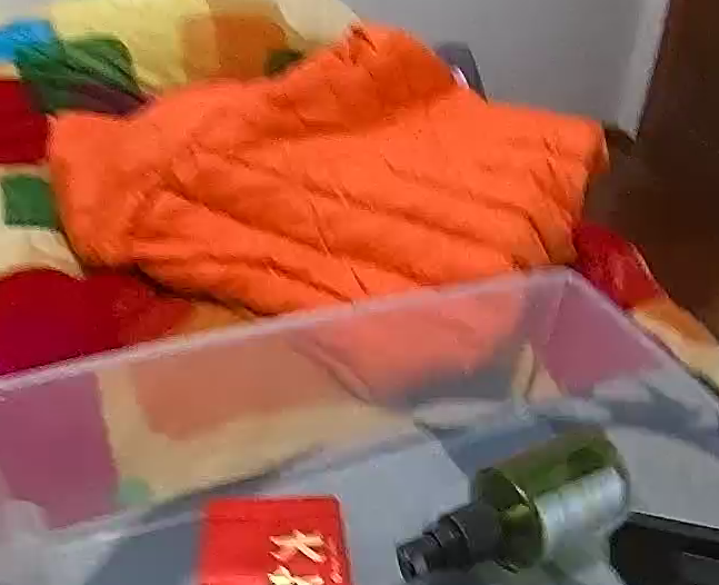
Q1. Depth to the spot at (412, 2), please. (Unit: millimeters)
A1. 1850 millimeters

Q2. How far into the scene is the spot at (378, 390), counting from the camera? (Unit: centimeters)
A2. 27.7 centimeters

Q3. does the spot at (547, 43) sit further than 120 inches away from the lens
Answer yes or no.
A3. No

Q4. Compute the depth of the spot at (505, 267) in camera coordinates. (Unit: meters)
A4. 0.515 meters

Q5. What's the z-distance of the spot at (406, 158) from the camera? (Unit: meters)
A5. 0.579 meters

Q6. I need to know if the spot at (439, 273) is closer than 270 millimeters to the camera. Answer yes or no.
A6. No

